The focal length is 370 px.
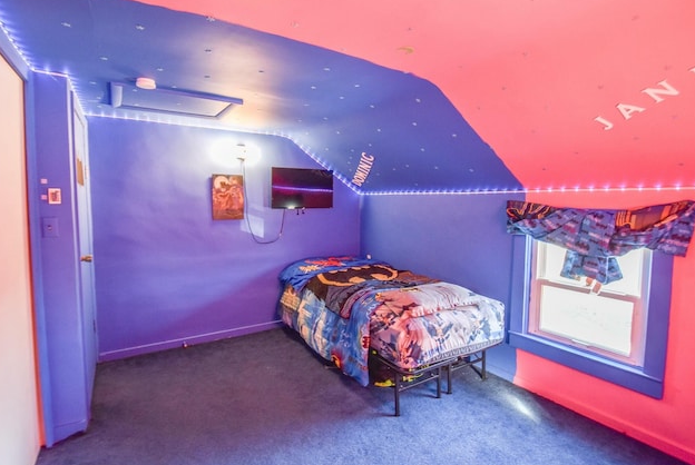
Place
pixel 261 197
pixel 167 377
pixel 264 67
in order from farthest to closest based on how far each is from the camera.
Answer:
pixel 261 197 → pixel 167 377 → pixel 264 67

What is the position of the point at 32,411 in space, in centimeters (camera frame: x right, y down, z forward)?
(-178, 101, 212)

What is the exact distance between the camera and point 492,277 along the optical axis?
10.8ft

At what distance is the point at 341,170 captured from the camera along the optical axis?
14.7 feet

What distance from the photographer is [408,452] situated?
228 centimetres

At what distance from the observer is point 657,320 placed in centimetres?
234

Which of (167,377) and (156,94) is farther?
(167,377)

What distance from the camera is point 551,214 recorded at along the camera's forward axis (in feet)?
8.98

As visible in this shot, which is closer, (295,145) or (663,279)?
(663,279)

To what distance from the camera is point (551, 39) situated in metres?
1.51

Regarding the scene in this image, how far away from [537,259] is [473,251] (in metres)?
0.55

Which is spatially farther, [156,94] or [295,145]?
[295,145]

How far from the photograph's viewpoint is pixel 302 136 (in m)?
3.98

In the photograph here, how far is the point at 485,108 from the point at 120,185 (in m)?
3.15

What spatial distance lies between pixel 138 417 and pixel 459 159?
2989 mm

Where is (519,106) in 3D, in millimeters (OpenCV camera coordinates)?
(938, -690, 2043)

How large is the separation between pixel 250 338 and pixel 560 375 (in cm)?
291

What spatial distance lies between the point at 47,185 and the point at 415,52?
2.22m

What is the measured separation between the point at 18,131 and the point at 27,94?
0.27 metres

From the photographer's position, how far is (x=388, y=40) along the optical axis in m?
1.67

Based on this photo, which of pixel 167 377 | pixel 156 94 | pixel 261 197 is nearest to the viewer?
pixel 156 94

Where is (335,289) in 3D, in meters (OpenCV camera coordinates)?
(-0.10, 0.51, 3.31)

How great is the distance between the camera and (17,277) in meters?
1.93
